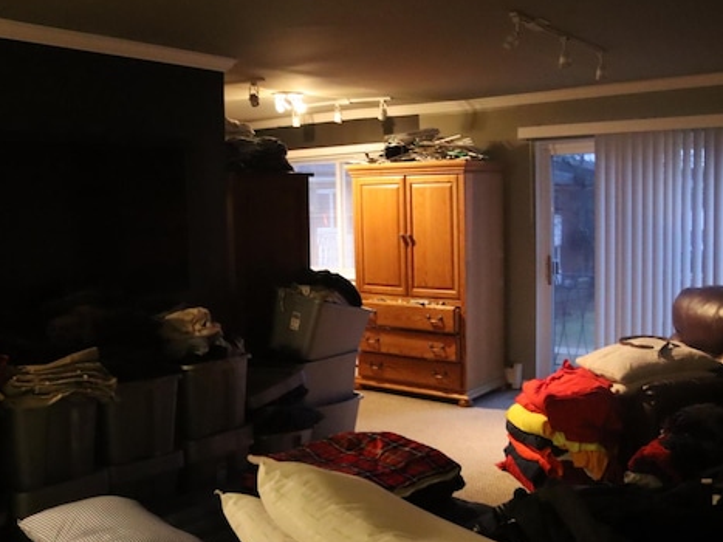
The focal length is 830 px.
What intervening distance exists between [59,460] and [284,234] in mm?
2074

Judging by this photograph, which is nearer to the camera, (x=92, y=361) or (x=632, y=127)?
(x=92, y=361)

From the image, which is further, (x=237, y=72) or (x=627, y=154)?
(x=627, y=154)

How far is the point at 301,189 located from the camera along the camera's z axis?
15.9 feet

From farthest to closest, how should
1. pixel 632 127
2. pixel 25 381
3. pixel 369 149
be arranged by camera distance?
pixel 369 149 → pixel 632 127 → pixel 25 381

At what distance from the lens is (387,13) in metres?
3.49

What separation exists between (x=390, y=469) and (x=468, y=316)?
11.7 ft

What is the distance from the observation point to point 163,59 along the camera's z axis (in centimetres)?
419

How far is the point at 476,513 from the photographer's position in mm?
2644

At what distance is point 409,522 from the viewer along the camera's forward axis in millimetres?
1652

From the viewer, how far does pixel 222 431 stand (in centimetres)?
369

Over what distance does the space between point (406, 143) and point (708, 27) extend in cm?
277

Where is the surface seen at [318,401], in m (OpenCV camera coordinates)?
(-0.24, 0.72, 4.52)

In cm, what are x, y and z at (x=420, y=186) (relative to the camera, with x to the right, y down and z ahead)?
(44, -63, 623)

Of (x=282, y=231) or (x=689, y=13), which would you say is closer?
(x=689, y=13)

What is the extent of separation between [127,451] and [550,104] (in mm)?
4216

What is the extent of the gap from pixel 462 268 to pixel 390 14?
9.32 feet

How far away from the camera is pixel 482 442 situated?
5183 millimetres

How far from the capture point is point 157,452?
3389 millimetres

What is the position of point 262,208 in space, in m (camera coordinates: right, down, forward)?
(-0.56, -0.35, 4.69)

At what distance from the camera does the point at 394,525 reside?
1612 mm

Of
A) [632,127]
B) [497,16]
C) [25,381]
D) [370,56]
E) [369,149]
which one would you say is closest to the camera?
[25,381]

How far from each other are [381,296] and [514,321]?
3.56 ft
